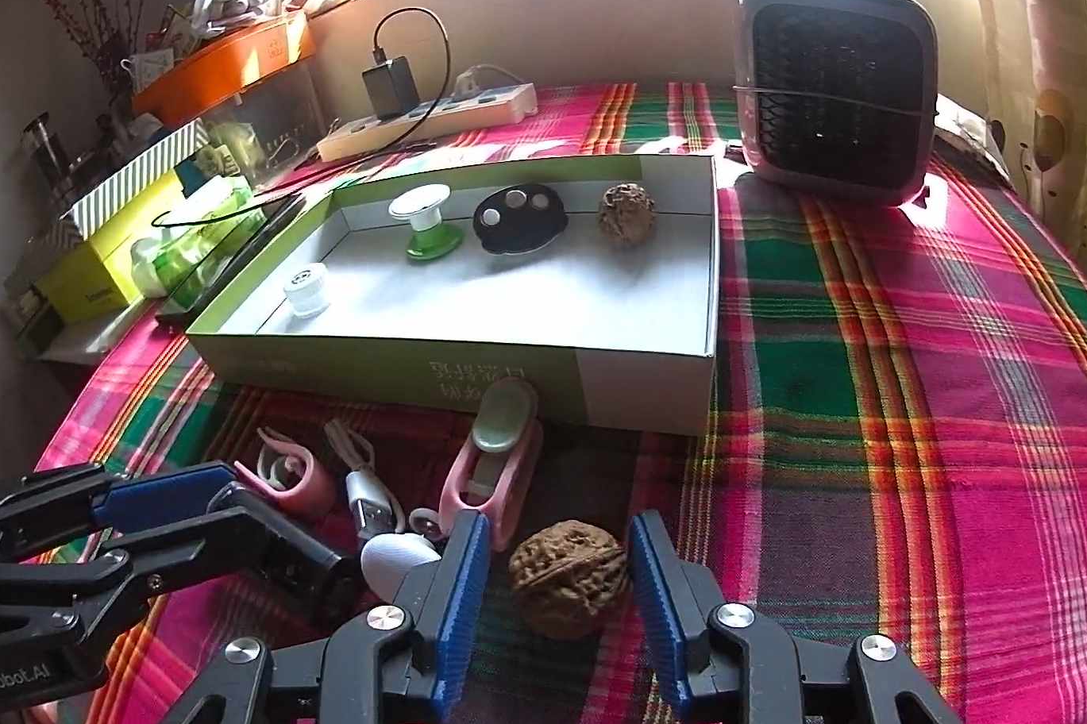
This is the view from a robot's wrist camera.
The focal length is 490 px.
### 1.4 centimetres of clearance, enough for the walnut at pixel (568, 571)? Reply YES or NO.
NO.

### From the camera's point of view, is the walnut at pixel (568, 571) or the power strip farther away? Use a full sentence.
Between the power strip and the walnut at pixel (568, 571), the one lying at greater depth is the power strip.

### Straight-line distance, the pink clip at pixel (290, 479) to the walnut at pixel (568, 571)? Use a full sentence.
Measured in 3D, the distance from the pink clip at pixel (290, 479) to the walnut at pixel (568, 571) is 10.8 centimetres.

